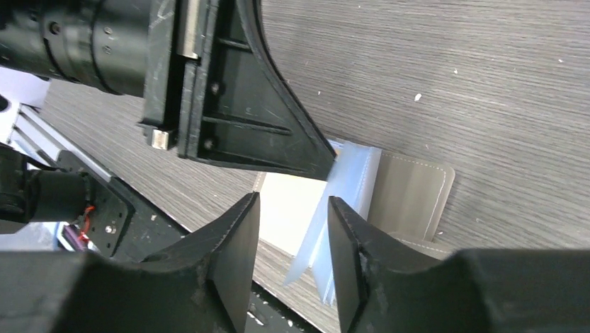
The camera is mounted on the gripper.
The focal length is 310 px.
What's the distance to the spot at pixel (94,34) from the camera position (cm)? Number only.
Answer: 14.7
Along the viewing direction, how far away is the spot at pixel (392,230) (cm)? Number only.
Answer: 21.6
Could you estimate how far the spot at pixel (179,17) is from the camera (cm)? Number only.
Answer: 14.0
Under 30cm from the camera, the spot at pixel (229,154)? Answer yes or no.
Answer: yes
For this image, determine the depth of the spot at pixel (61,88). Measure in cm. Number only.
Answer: 49.8
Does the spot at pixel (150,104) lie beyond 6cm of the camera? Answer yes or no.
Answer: yes
